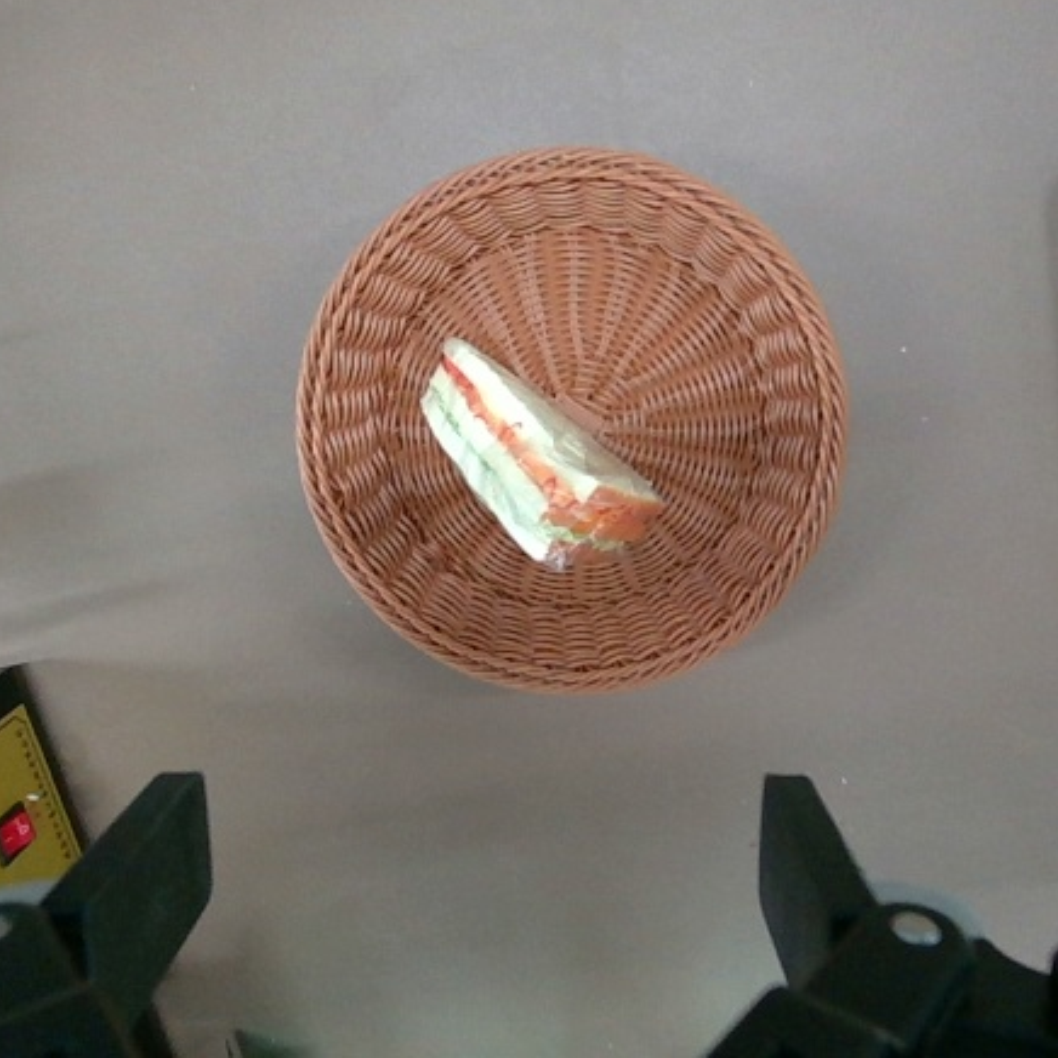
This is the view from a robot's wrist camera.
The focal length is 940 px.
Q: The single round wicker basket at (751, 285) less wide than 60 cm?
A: Yep.
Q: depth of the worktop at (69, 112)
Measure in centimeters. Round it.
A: 52
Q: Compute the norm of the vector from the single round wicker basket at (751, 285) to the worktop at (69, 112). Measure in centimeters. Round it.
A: 39
